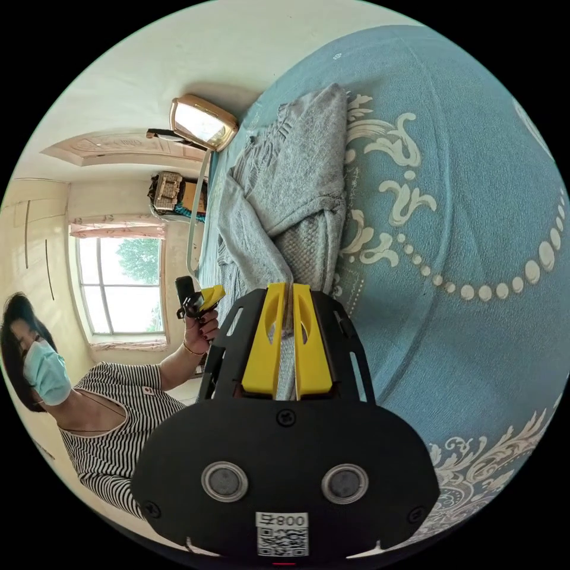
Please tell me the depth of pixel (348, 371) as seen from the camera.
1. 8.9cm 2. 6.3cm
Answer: 2.
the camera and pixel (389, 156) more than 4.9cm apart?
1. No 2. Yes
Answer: 2.
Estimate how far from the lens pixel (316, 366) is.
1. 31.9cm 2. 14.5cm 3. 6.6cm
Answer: 3.
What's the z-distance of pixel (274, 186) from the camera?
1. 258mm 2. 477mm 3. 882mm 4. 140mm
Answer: 1.
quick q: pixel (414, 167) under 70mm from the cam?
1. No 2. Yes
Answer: 1.
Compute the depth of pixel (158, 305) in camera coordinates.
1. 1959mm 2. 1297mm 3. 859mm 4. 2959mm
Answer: 4.
